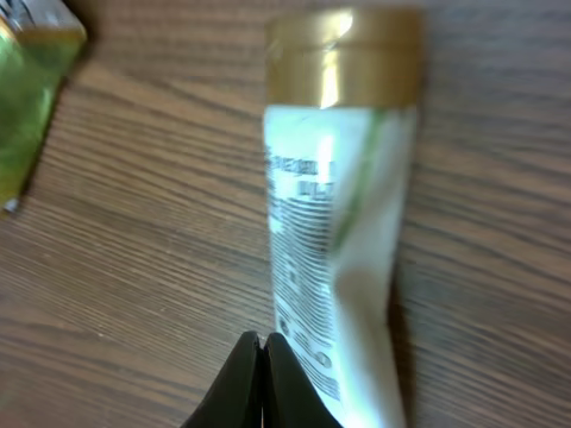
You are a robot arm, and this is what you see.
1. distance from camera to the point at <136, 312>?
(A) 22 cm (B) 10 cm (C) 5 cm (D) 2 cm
A
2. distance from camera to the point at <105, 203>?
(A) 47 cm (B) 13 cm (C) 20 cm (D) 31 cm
C
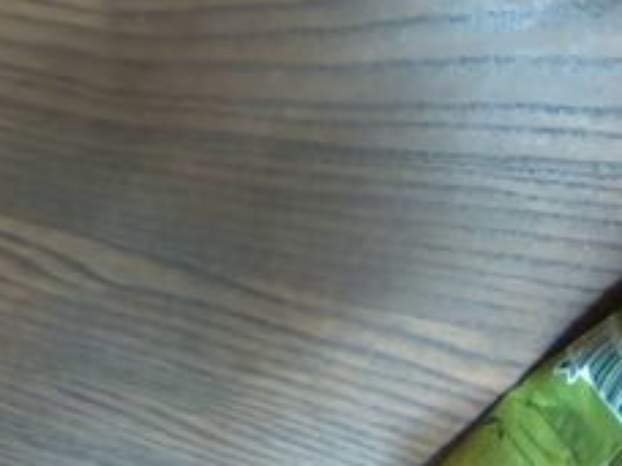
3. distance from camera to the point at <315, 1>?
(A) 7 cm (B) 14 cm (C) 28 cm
C
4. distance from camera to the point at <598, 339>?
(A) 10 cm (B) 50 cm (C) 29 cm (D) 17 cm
C
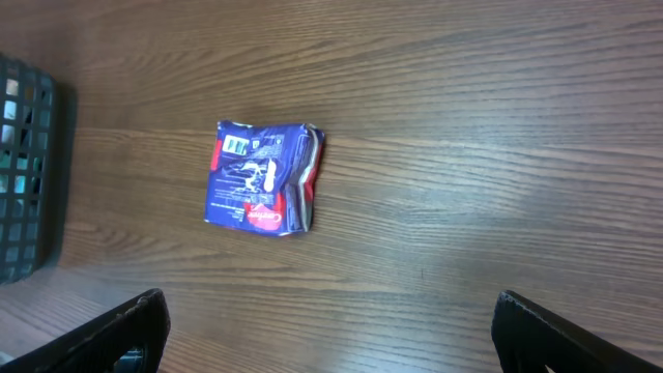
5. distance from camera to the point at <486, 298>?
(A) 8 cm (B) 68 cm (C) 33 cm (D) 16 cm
C
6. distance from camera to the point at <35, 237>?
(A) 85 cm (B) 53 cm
B
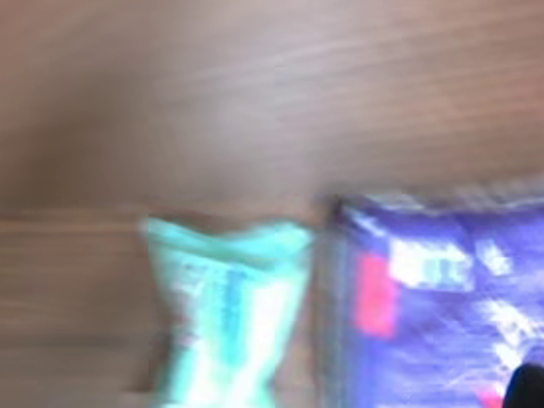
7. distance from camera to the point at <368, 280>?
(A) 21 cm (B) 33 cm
B
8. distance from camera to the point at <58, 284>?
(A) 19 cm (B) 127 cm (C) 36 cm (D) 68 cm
C
